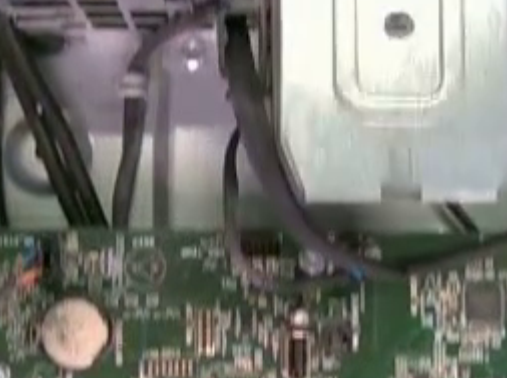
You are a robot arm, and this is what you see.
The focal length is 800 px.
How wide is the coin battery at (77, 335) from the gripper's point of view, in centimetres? 2.1 centimetres
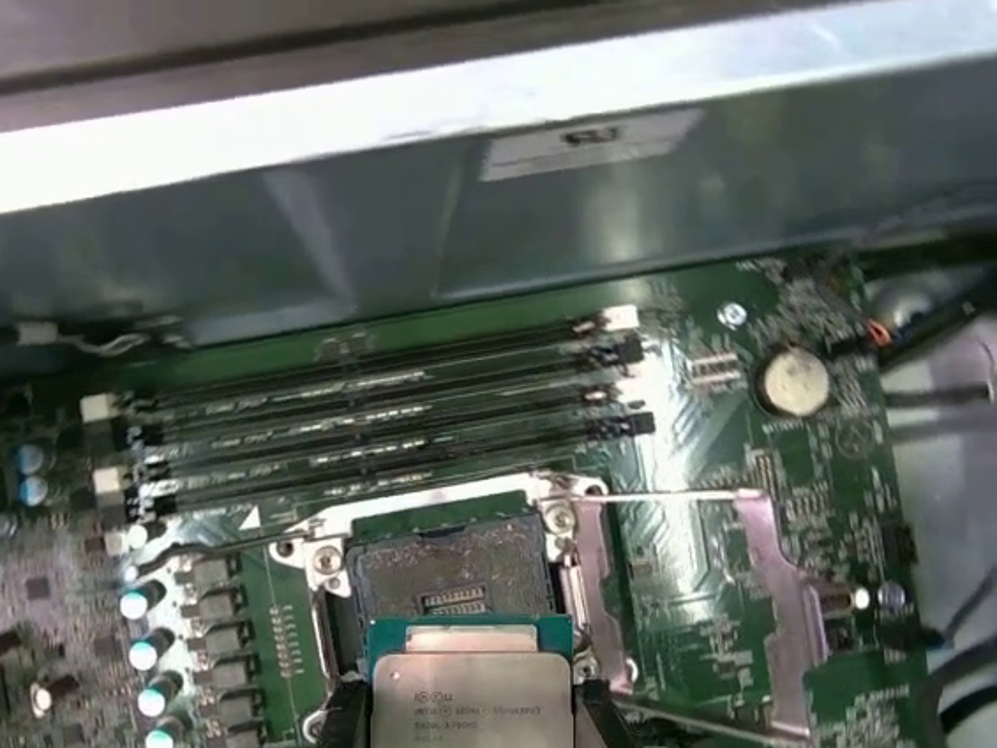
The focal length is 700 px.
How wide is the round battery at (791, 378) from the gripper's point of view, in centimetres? 2.3 centimetres
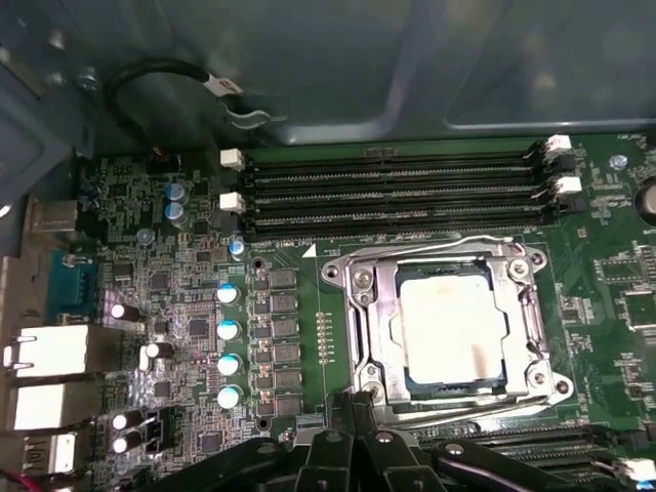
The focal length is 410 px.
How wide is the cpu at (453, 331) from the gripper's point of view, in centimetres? 4.9 centimetres
